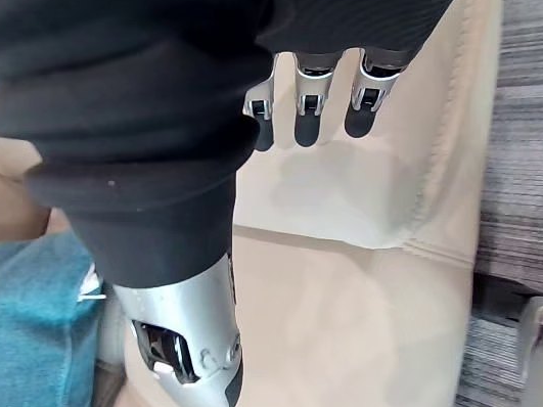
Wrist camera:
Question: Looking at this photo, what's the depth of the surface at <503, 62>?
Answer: 54.7 centimetres

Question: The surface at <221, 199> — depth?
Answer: 6.4 centimetres

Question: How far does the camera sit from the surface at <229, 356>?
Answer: 8.0 centimetres

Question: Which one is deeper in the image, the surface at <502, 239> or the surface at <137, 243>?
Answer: the surface at <502, 239>

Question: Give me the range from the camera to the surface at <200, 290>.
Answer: 6.8 centimetres

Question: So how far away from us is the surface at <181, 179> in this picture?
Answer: 5.3 centimetres

